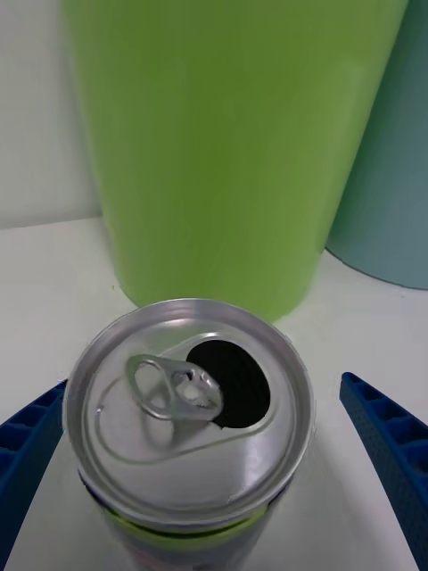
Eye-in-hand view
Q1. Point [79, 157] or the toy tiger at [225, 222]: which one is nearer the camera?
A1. The camera can't see the toy tiger from here.

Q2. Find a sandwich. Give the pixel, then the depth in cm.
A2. I don't see a sandwich.

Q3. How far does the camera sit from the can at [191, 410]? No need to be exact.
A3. 7cm

